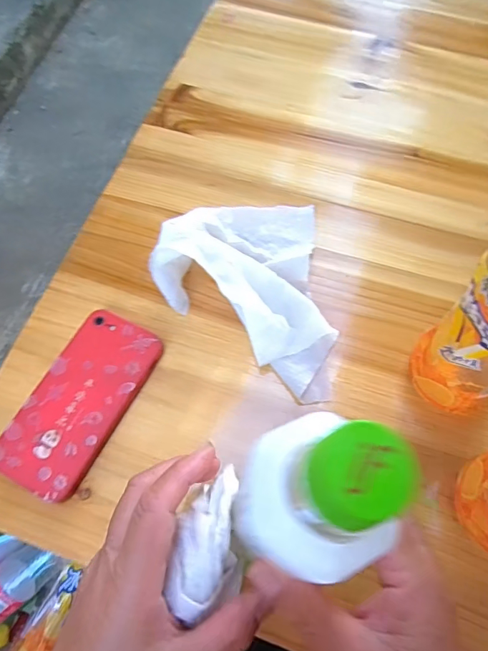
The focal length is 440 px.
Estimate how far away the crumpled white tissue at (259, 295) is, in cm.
33.9
